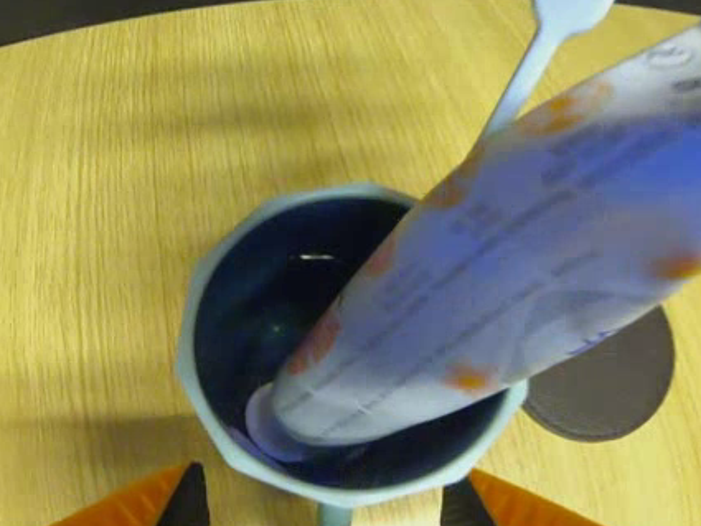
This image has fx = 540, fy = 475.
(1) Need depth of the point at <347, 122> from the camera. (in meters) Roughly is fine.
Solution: 0.29 metres
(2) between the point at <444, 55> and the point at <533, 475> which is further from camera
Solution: the point at <444, 55>
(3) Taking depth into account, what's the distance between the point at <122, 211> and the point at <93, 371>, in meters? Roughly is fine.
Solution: 0.10 metres
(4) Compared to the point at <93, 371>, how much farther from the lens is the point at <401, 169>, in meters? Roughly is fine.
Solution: 0.06 metres
